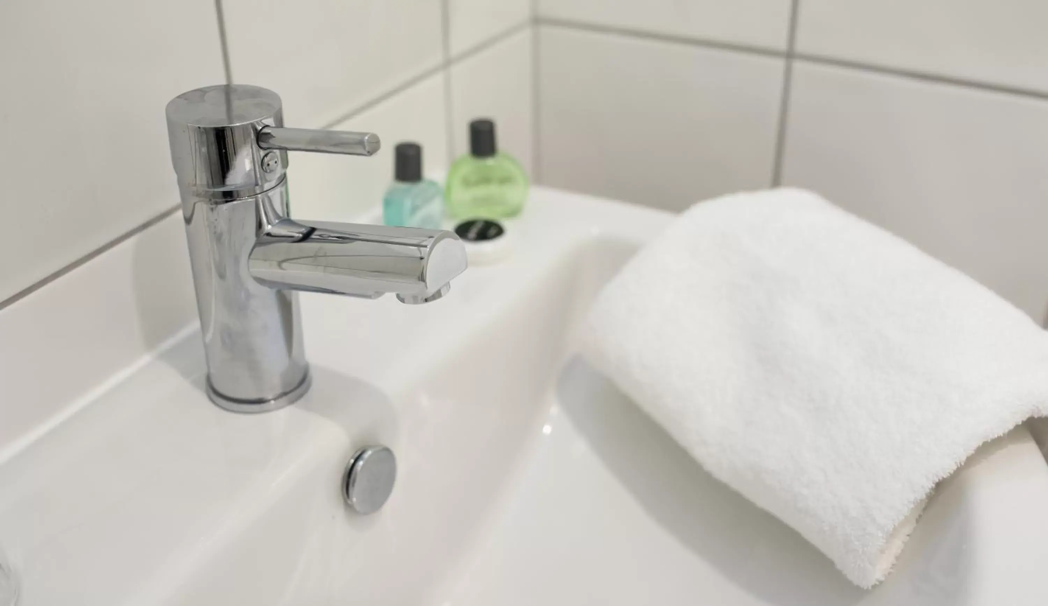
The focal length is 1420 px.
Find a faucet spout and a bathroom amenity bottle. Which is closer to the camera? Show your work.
Faucet spout: pixel (356, 260), depth ~ 67.8 cm
Bathroom amenity bottle: pixel (485, 179), depth ~ 91.6 cm
Compare the depths: 67.8 < 91.6
Answer: faucet spout
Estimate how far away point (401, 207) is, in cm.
87.0
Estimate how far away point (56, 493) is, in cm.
69.1
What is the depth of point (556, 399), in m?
0.907
